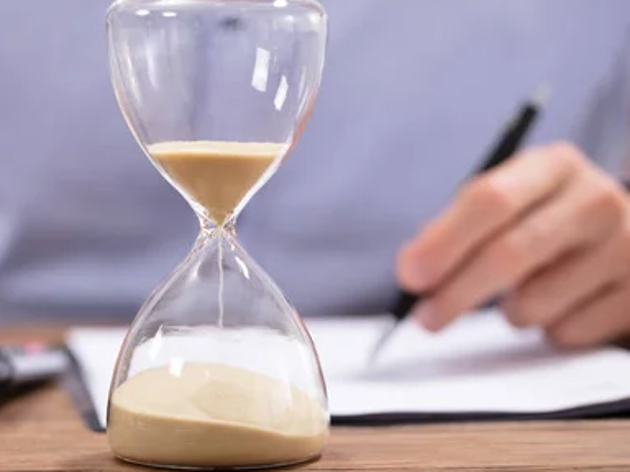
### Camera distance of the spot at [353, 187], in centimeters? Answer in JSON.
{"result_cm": 100.5}

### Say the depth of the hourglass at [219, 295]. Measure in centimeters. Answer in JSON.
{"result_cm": 57.2}

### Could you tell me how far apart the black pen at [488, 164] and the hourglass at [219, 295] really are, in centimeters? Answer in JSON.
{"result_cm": 23.0}

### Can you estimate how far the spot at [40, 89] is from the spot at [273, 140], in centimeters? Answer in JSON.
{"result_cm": 45.2}

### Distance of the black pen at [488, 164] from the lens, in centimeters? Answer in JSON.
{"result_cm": 76.9}

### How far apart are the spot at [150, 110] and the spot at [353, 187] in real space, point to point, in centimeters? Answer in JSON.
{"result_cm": 45.1}

